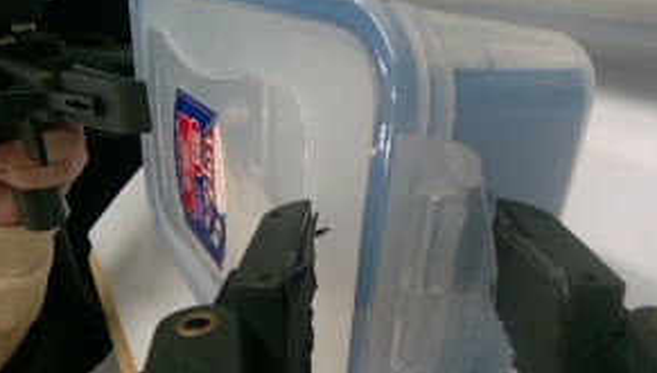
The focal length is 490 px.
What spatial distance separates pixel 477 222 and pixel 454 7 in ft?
0.81

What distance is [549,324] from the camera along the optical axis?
0.232ft

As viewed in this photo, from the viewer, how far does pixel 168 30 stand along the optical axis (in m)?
0.22

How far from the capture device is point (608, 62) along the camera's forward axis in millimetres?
216

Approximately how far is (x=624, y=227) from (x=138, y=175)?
0.44 metres

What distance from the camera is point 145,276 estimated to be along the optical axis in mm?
389

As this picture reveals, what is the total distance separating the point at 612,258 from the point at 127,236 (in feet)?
1.28

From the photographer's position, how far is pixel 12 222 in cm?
32.8

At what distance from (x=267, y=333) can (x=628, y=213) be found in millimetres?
162

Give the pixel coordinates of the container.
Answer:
(337,200)

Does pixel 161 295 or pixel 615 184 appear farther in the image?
pixel 161 295

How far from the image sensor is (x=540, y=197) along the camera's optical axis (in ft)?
0.39

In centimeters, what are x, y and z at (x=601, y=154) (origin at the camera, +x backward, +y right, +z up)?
(-19.6, 11.3, 1.3)

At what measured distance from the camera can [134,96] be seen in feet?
0.73

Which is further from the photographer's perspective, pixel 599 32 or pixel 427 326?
pixel 599 32

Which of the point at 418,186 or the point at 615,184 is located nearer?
the point at 418,186

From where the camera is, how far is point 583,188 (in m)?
0.19

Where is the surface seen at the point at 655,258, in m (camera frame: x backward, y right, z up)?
(-0.163, 0.115, -0.025)
